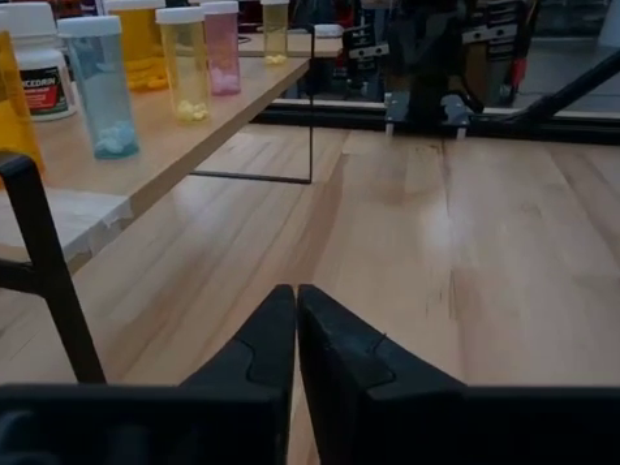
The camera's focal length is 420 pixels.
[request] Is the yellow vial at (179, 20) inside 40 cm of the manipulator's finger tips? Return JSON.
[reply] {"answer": true}
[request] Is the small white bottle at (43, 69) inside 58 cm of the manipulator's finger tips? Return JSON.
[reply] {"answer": true}
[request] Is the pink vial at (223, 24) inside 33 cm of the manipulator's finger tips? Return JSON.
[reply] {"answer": true}
